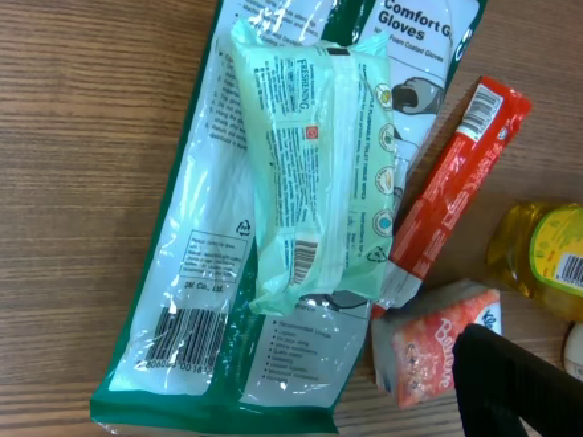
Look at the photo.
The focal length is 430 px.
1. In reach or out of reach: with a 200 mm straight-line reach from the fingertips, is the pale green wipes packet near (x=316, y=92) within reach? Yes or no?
yes
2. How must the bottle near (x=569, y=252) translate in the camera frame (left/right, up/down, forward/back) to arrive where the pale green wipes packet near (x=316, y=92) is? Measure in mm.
148 mm to the left; 73 mm up; 52 mm back
